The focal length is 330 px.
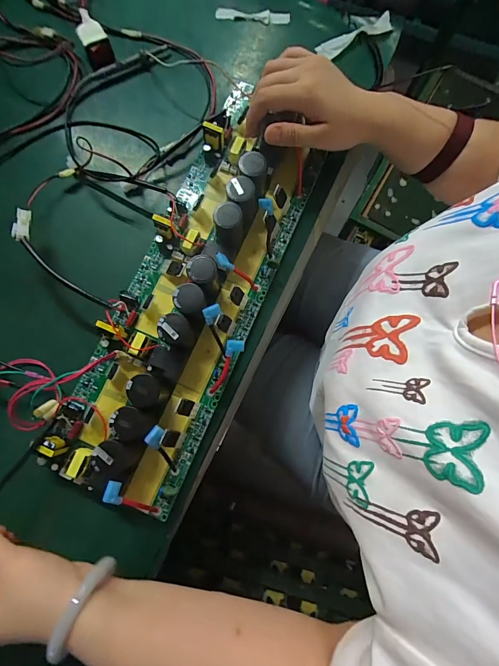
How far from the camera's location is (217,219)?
12.26 inches

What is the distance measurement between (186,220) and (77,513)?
318 mm

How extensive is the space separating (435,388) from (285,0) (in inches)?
19.29

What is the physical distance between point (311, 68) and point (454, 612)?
1.388ft

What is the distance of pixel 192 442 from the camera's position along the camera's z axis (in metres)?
0.326

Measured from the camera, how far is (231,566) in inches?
25.05

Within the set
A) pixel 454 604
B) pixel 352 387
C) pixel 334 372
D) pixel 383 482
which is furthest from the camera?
pixel 334 372

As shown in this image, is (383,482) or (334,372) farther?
(334,372)

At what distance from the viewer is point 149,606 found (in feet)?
0.815

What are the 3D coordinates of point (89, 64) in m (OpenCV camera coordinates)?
(-0.193, -0.324, 0.390)

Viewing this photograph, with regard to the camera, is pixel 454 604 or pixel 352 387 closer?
pixel 454 604

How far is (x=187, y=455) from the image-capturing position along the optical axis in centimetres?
32.4

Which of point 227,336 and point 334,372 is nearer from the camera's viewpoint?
point 334,372

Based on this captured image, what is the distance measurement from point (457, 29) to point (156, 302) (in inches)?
49.42

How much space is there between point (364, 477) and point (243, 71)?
45.9cm

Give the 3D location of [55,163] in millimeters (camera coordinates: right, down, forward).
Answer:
(-230, -201, 381)

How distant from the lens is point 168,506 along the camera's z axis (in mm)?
316

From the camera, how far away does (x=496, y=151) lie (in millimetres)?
348

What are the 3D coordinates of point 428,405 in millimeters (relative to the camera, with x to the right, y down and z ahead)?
(111, 45, 207)

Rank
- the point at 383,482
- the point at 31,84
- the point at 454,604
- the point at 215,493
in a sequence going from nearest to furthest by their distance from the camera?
1. the point at 454,604
2. the point at 383,482
3. the point at 31,84
4. the point at 215,493

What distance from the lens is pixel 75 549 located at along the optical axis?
11.97 inches

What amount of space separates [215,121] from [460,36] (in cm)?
109.3

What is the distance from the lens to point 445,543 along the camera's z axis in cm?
18.0
